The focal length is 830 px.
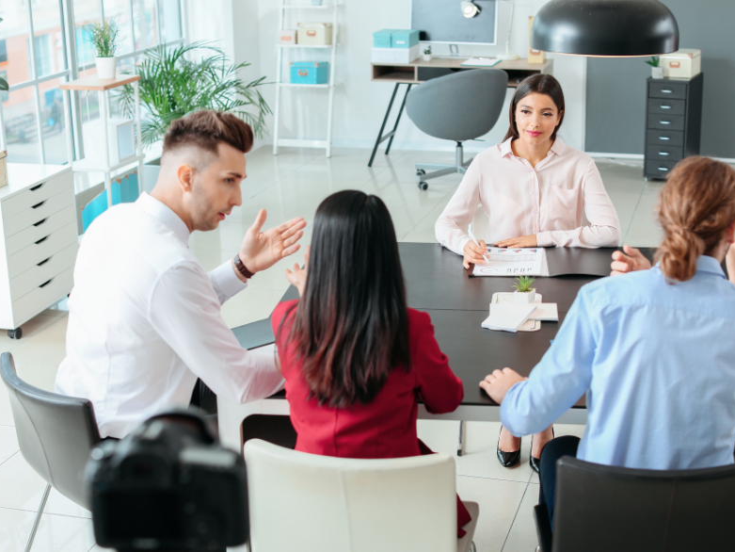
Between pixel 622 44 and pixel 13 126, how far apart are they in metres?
3.97

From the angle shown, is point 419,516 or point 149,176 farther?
point 149,176

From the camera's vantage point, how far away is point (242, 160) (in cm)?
206

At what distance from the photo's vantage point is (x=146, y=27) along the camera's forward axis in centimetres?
647

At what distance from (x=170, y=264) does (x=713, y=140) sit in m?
5.96

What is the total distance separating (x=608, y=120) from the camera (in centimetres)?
693

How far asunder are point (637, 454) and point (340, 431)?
21.7 inches

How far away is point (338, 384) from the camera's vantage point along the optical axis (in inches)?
60.5

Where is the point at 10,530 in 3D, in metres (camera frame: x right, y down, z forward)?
(-1.05, 0.75, 2.46)

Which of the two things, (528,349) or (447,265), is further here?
(447,265)

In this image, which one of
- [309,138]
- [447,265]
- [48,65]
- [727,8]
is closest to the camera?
[447,265]

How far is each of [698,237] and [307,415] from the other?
79 centimetres

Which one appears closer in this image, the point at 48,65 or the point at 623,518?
the point at 623,518

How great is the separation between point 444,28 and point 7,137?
3.68 m

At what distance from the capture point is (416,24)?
7.05m

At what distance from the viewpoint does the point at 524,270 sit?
2.49 metres

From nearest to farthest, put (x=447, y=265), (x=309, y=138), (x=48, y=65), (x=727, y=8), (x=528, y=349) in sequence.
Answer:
(x=528, y=349), (x=447, y=265), (x=48, y=65), (x=727, y=8), (x=309, y=138)

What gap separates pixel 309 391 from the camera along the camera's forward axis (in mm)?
1591

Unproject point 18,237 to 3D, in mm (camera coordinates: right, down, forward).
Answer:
(-1524, -166, 3653)

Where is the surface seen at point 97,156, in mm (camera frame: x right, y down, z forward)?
(-1500, -661, 4633)

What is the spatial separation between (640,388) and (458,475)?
1.37 m

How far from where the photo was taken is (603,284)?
144cm

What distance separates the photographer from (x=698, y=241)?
1361mm
